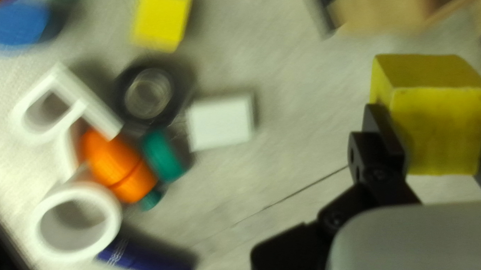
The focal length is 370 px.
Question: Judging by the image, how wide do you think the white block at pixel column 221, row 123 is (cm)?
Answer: 6.1

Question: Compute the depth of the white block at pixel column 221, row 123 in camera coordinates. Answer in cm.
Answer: 32.8

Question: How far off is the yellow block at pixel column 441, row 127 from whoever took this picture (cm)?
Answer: 14.7

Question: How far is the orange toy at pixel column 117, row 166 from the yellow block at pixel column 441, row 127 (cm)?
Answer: 25.4

